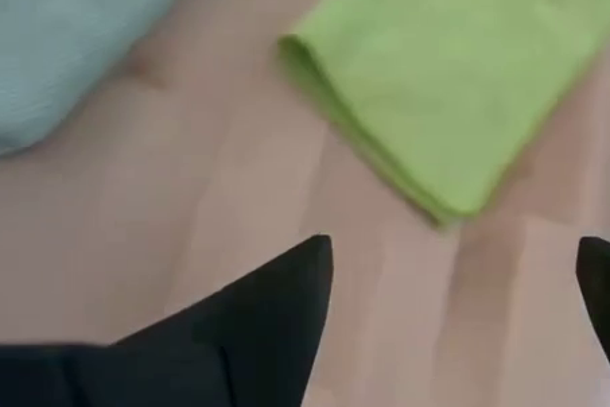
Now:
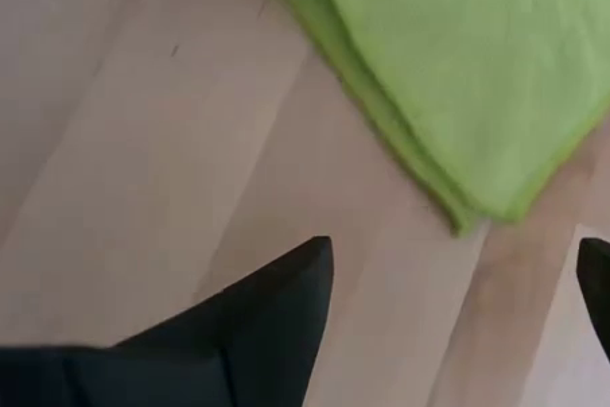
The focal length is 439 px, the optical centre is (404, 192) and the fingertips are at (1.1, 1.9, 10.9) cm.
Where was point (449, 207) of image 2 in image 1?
[432, 212]
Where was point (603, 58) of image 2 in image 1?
[524, 97]
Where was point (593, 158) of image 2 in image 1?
[530, 165]
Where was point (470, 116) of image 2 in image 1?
[436, 151]
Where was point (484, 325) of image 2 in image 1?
[465, 295]
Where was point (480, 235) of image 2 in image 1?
[456, 228]
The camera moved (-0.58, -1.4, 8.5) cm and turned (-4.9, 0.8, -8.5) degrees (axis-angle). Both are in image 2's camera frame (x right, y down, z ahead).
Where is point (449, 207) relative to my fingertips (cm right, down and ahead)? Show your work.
In image 1: (432, 212)
Lens distortion: small
Without the rotation = (432, 212) rotated by (4.9, -0.8, 8.5) degrees = (425, 178)
Parallax in y = 178 - 207 = -29 px
Pixels from centre = 178 - 192 = -14 px
Depth = (focal length × move down - pixels from centre × move ahead) / parallax = (439 × (-1.4) - (-14) × 8.5) / (-29) = (-614.6 - (-119)) / (-29) = -495.6 / (-29) = 17.1 cm
Right of the camera = (x - centre x) × depth / focal length = (449 - 404) × 17.1 / 439 = 1.8 cm
Down from the camera = (y - centre y) × depth / focal length = (207 - 192) × 17.1 / 439 = 0.6 cm
From the fingertips = (right, down, depth) - fingertips = (1.8, 0.6, 17.1) - (1.1, 1.9, 10.9) = (0.7, -1.3, 6.2) cm
Is that point where the fingertips would close? no
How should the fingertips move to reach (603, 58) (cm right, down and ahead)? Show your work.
In image 1: (524, 97)
Lens distortion: small
Without the rotation = (524, 97) rotated by (4.9, -0.8, 8.5) degrees = (536, 76)
Parallax in x = 536 - 603 = -67 px
Pixels from centre = 536 - 404 = 132 px
Depth = (focal length × move right - pixels from centre × move ahead) / parallax = (439 × (-0.58) - 132 × 8.5) / (-67) = (-254.62 - 1122) / (-67) = -1376.62 / (-67) = 20.5 cm
Right of the camera ≈ 9.5 cm
Down from the camera ≈ -6.3 cm
From the fingertips = (right, down, depth) - fingertips = (9.5, -6.3, 20.5) - (1.1, 1.9, 10.9) = (8.4, -8.2, 9.6) cm
Is that point where the fingertips would close? no
